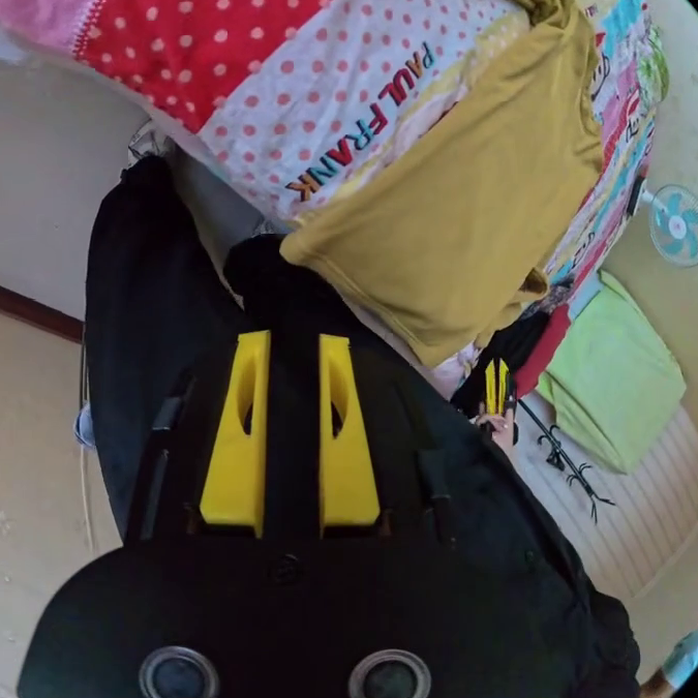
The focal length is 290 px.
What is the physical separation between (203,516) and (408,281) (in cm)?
28.6

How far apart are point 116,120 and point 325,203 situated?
56.6 cm

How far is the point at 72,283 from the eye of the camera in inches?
19.87

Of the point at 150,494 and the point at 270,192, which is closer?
the point at 150,494

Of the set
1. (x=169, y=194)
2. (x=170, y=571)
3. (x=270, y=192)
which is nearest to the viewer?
(x=170, y=571)

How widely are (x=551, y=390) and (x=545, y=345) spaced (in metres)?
1.374

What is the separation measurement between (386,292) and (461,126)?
17.7 cm

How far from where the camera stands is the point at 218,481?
0.210 ft

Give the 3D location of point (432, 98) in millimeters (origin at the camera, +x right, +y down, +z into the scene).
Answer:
(73, -188, 171)

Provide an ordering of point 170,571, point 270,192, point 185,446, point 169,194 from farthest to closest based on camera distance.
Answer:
point 169,194, point 270,192, point 185,446, point 170,571

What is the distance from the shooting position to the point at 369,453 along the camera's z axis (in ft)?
0.258

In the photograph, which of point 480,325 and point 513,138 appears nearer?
point 513,138

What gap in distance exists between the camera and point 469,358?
66.3 centimetres

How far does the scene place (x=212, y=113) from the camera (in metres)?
0.120

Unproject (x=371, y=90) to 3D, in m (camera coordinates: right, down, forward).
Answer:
(0.022, -0.165, 0.145)

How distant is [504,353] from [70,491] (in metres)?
0.993

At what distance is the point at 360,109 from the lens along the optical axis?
151mm

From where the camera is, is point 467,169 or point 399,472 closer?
point 399,472

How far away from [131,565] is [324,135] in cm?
21.6

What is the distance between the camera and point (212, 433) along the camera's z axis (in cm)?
7.4

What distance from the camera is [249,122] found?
0.132 m

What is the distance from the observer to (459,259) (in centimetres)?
31.6

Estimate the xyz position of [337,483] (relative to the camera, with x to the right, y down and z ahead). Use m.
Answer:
(-0.002, 0.034, 0.070)
